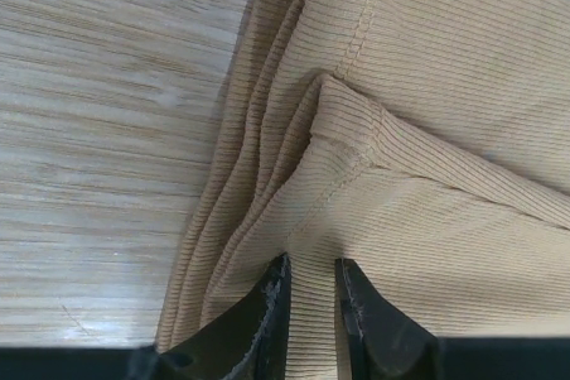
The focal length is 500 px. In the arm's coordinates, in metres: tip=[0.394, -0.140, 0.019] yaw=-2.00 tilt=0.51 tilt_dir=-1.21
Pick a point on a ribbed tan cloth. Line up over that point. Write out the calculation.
Ribbed tan cloth: pixel (438, 124)
Going straight down, the gripper lands at: (304, 249)
Gap right in the image ≈ 0.044 m
Gap up in the image ≈ 0.036 m
Image right, in the arm's axes = (cos(yaw), sin(yaw)) = (cos(-2.00), sin(-2.00)) = (-0.416, -0.909)
Image up, in the arm's axes = (-sin(yaw), cos(yaw)) = (0.909, -0.416)
Move = gap right × image right + gap up × image up = 0.044 × (-0.416, -0.909) + 0.036 × (0.909, -0.416) = (0.014, -0.055) m
New position = tip + move = (0.394, -0.140) + (0.014, -0.055) = (0.408, -0.195) m
Length of the move = √(0.014² + (-0.055)²) = 0.057 m
Lined up to begin with (within 0.02 m)? 0.057 ≥ 0.02, so no
